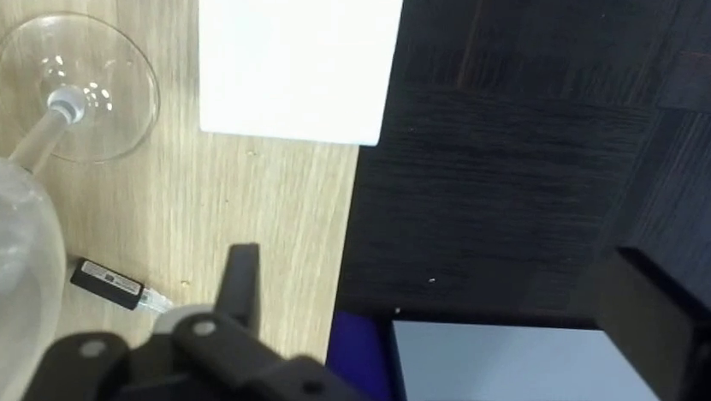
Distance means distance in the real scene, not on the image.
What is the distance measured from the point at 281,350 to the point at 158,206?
128 millimetres

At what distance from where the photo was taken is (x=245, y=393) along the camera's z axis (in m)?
0.093

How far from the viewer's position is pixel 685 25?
41.99 inches

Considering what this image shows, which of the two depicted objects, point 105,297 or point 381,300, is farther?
point 381,300

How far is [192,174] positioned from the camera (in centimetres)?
32.9

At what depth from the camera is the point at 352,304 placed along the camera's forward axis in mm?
1329

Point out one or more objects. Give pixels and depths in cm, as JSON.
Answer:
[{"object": "light wood table", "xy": [282, 222], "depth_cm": 34.9}, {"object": "white power box", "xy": [300, 9], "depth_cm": 22.5}]

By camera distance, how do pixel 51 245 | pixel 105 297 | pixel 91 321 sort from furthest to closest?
pixel 91 321 > pixel 105 297 > pixel 51 245

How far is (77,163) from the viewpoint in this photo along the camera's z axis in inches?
12.63

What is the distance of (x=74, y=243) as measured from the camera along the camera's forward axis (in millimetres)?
349

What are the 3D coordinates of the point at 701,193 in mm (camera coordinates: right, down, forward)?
(659, -14, 1245)

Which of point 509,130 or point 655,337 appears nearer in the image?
point 655,337

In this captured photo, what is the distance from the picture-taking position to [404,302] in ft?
4.389

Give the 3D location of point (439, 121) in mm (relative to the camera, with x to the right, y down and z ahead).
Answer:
(147, -140, 1120)

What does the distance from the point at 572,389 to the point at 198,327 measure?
4.144ft

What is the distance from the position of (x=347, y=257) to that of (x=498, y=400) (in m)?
0.386

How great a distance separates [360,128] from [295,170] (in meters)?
0.086

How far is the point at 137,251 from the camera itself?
13.96 inches
